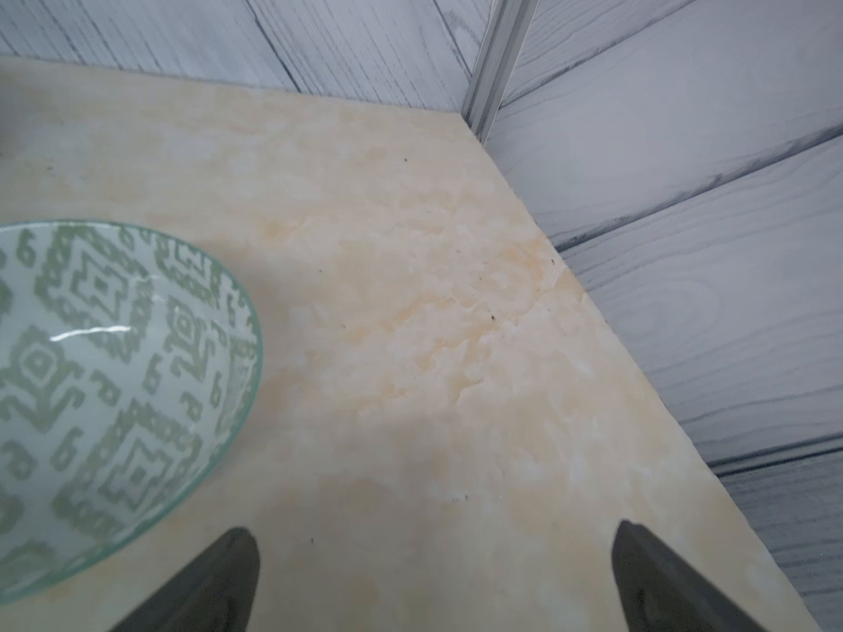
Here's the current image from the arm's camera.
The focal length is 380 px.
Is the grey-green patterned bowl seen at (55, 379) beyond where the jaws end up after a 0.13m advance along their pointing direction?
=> Nope
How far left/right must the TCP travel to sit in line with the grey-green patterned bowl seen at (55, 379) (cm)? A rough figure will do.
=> Left 15cm
